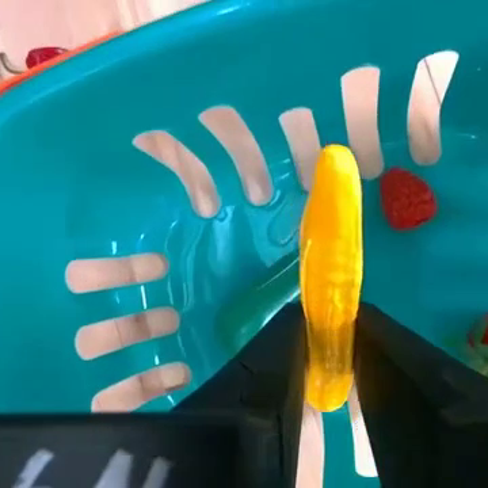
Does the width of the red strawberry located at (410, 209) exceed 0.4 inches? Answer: Yes
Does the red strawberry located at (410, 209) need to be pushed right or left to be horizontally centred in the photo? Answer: Left
